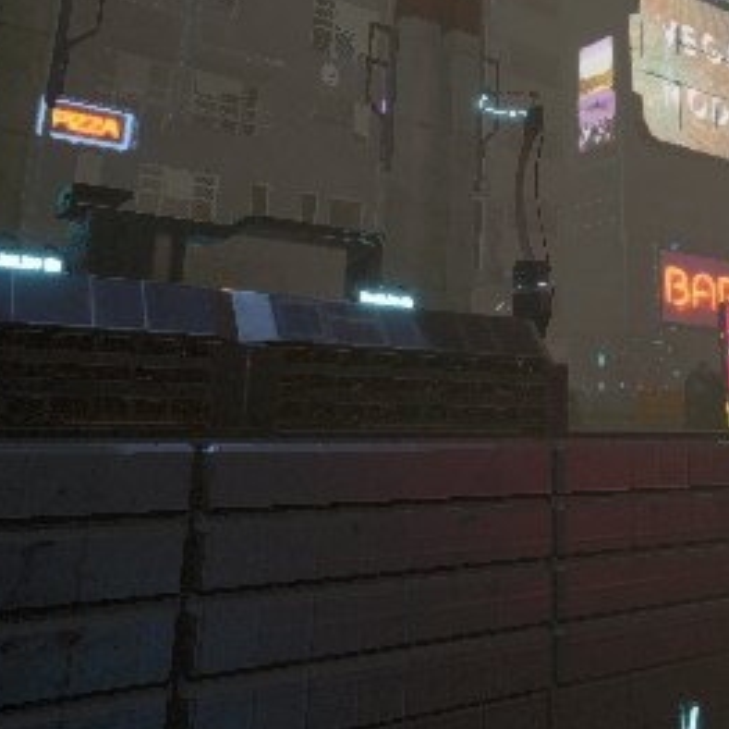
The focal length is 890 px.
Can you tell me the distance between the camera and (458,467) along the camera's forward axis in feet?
46.8

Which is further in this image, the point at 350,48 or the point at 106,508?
the point at 350,48

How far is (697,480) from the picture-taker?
16.9 m

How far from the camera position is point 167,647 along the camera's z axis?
1218 cm

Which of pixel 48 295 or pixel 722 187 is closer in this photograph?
pixel 48 295

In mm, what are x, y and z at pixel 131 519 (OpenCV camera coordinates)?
(-2755, 1725, 12151)

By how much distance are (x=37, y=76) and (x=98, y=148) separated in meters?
7.39

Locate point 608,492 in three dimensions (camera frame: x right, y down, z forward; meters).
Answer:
(4.28, 2.10, 15.81)

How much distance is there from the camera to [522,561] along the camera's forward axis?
1490cm

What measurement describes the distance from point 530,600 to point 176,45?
16895mm

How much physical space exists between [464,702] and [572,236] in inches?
861

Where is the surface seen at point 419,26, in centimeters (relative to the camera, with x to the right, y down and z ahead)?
(122, -772, 1921)

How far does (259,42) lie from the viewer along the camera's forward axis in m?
24.7

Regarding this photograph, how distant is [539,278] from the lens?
17.5 meters

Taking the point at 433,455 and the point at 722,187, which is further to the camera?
the point at 722,187

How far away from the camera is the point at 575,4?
3303 centimetres

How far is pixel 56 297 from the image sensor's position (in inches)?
486

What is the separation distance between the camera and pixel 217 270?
23.9 meters

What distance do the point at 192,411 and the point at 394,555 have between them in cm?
354

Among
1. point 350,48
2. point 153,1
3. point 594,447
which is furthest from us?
point 350,48

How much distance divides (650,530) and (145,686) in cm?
865

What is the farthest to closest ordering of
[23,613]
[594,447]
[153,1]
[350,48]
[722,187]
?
[722,187] > [350,48] > [153,1] > [594,447] > [23,613]

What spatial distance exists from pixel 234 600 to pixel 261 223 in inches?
275
